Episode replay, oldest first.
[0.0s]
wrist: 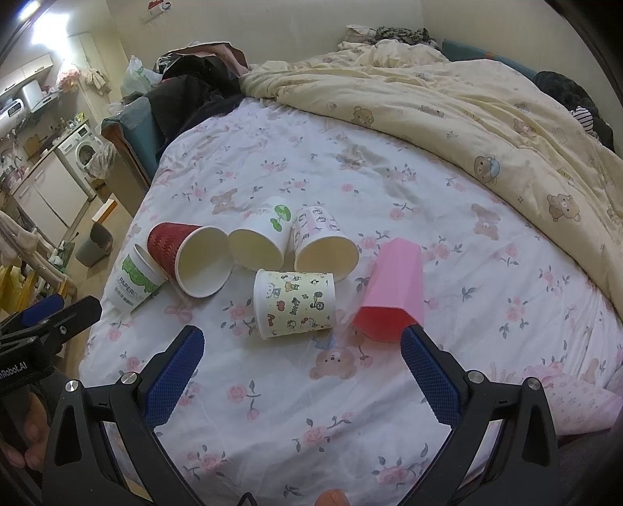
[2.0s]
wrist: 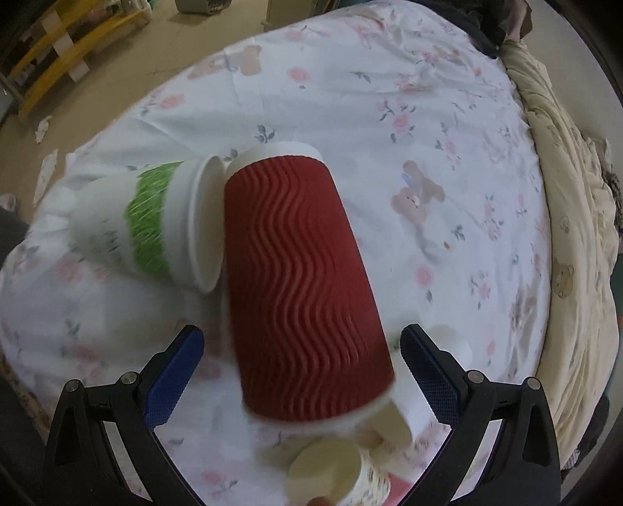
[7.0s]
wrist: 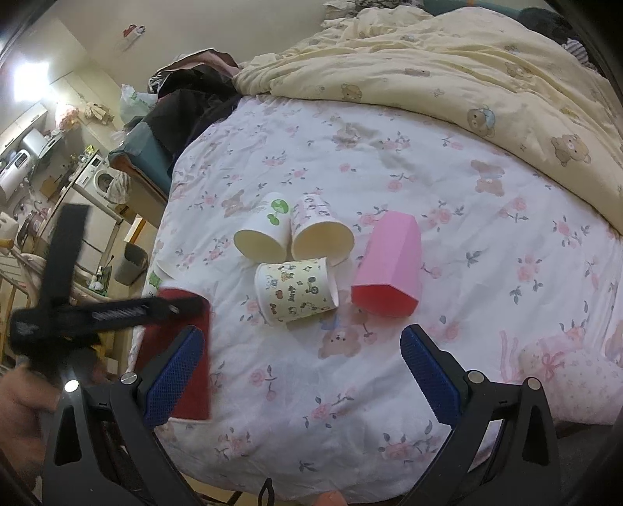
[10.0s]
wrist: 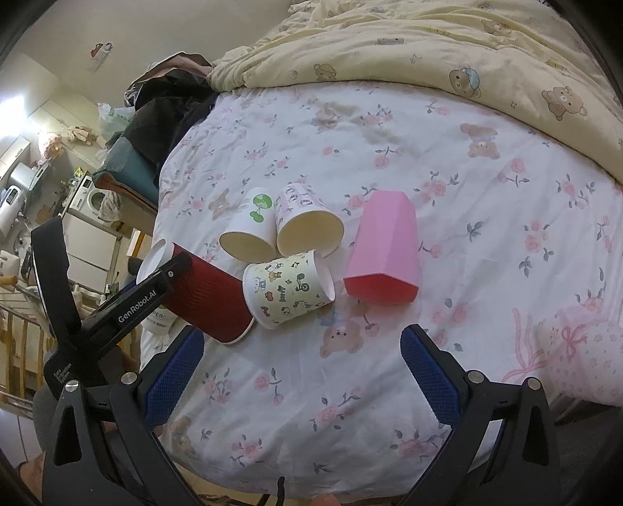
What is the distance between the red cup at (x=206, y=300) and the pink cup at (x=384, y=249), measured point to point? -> My estimate is 175 mm.
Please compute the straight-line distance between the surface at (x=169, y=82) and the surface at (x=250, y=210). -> 1093 mm
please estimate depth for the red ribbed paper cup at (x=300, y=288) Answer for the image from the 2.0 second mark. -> It's roughly 91 mm from the lens.
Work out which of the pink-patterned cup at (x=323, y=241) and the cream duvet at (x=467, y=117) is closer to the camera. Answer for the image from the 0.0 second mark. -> The pink-patterned cup is nearer.
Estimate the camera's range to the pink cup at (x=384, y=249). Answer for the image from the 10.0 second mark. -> Around 177 mm.
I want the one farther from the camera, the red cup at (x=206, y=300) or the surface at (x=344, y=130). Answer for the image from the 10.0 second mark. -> That would be the surface at (x=344, y=130).
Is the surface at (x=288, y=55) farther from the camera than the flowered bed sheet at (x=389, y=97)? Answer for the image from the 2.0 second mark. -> no
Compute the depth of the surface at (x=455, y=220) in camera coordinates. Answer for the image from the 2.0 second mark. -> 197 mm from the camera.
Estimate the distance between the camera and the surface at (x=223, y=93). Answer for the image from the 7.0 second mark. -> Depth: 929 mm.
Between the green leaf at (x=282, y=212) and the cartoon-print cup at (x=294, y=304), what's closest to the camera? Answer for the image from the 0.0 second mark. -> Pretty sure it's the cartoon-print cup.
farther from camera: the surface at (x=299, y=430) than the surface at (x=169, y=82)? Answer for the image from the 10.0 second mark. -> no
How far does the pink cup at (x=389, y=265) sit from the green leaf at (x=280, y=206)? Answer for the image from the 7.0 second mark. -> It comes to 166 mm.
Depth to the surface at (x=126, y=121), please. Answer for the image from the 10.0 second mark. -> The camera is 816 mm from the surface at (x=126, y=121).
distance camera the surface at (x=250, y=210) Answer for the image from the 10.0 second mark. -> 274 mm, roughly.
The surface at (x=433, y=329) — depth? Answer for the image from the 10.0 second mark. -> 173 mm or so.
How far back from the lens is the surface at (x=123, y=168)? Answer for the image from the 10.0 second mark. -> Estimated at 491 mm.
